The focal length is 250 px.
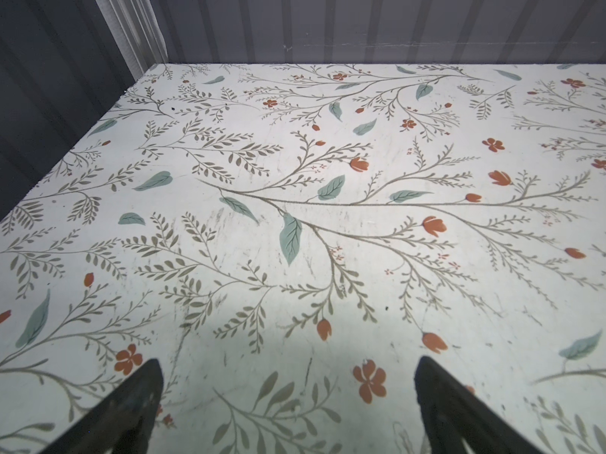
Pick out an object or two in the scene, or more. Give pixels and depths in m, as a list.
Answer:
- floral table [278,197]: 0.199 m

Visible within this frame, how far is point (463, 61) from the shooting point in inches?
14.05

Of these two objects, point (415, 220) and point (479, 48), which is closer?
point (415, 220)

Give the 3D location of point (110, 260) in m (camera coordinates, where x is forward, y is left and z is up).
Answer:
(0.168, 0.134, -0.021)

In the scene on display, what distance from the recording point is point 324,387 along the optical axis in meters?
0.127

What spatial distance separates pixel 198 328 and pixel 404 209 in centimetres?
15.6

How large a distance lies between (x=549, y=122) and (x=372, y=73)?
174mm

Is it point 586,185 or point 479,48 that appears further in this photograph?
point 479,48

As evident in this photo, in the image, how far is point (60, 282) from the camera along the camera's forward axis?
0.522 feet

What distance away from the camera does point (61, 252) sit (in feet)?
0.565

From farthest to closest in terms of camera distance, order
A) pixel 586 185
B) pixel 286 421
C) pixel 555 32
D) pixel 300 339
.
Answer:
pixel 555 32
pixel 586 185
pixel 300 339
pixel 286 421

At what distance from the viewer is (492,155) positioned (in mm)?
221

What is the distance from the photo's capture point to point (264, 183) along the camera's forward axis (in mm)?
208

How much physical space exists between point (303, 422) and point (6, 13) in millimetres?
390

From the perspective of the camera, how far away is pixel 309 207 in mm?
192

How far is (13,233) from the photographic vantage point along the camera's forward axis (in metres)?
0.183

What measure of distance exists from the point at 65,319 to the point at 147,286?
49mm

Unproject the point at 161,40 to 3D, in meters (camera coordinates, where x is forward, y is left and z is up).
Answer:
(0.367, 0.212, 0.260)
